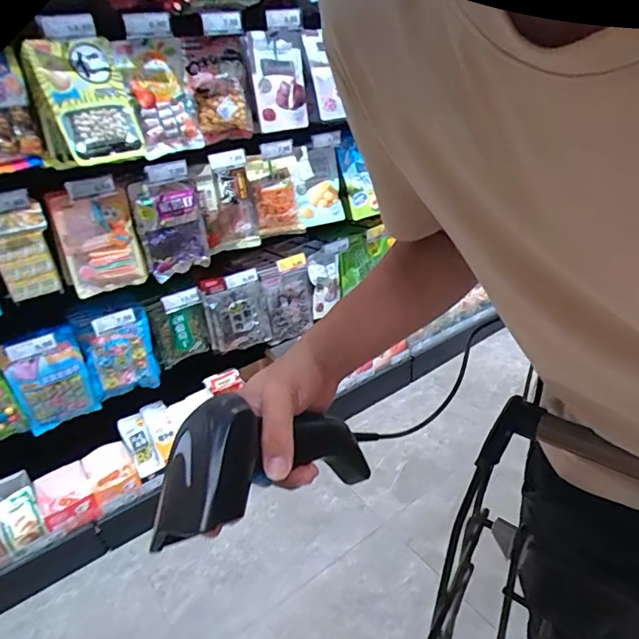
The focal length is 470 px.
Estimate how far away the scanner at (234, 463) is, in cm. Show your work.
Edge pixels: (149, 548), (371, 471)
Real span ~ 16.8 cm
Span in pixels = sqrt((371 - 149)**2 + (548 - 471)**2) = 235 px
Depth = focal length * real span / span in pixels = 470 * 16.8 / 235 = 33.6 cm
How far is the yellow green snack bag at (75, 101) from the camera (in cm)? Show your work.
Edge pixels: (64, 39), (102, 164)
Real span ~ 28.0 cm
Span in pixels = sqrt((102 - 64)**2 + (164 - 39)**2) = 131 px
Depth = focal length * real span / span in pixels = 470 * 28.0 / 131 = 100.5 cm
